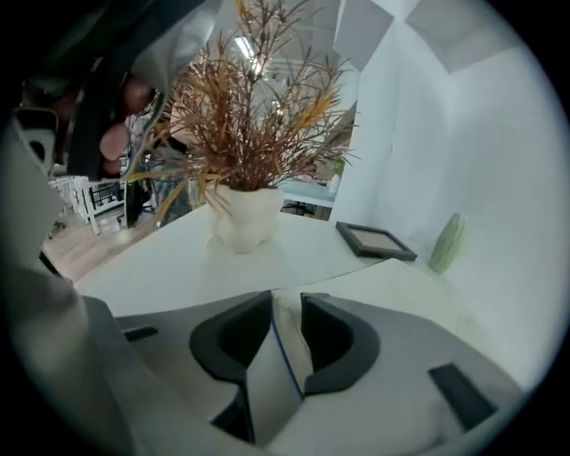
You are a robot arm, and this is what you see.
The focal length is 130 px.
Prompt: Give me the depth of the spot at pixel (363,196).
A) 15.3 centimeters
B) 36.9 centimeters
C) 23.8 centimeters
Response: B)

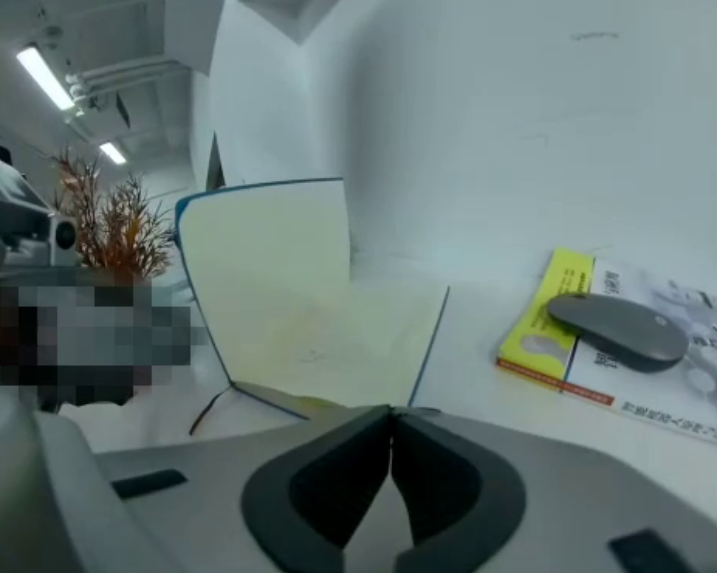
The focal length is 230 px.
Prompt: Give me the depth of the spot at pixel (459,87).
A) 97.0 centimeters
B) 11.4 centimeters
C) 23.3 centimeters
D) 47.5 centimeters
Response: C)

